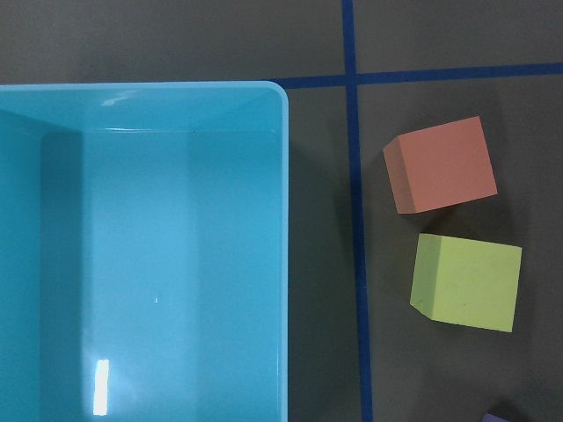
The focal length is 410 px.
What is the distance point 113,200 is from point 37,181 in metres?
0.070

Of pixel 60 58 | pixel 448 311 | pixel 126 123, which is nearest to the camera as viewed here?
pixel 448 311

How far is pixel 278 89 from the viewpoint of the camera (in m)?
0.267

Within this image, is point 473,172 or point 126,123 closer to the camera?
point 473,172

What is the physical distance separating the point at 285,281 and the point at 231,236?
11.3 cm

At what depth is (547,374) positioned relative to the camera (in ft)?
1.169

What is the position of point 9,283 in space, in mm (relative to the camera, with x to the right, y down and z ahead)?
(-224, 58, 334)

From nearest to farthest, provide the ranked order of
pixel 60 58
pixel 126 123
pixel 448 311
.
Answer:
pixel 448 311 < pixel 126 123 < pixel 60 58

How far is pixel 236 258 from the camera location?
36.6 cm

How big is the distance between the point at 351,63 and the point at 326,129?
0.063m

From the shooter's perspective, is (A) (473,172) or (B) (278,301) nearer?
(A) (473,172)

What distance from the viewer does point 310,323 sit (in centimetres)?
36.5

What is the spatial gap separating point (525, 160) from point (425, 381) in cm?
21.5

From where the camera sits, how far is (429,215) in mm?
362

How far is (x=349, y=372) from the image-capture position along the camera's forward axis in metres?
0.364

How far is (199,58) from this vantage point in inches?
14.57

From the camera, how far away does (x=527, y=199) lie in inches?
14.10

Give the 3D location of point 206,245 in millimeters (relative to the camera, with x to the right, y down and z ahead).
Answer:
(-67, 30, 366)

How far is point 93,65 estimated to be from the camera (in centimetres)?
37.4

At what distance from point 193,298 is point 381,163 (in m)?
0.207

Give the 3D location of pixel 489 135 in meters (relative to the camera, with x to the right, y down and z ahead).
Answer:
(0.183, -0.068, 0.360)

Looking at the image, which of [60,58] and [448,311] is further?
[60,58]

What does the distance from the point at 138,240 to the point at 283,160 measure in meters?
0.175
